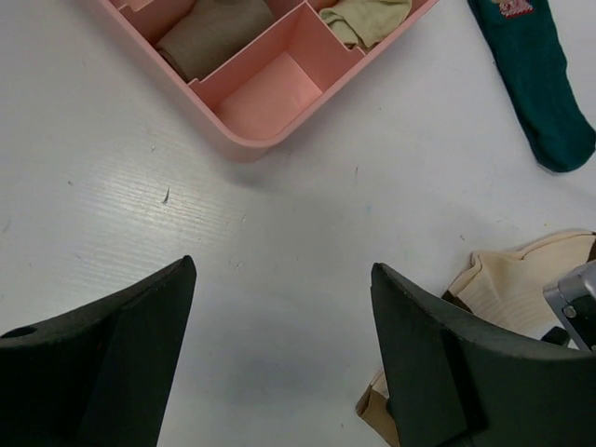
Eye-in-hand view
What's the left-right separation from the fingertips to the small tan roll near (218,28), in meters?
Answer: Just about 0.051 m to the left.
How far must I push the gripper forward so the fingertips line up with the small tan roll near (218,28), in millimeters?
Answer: Something like 184 mm.
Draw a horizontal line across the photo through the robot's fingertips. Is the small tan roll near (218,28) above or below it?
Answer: The small tan roll near (218,28) appears above the robot's fingertips in the photo.
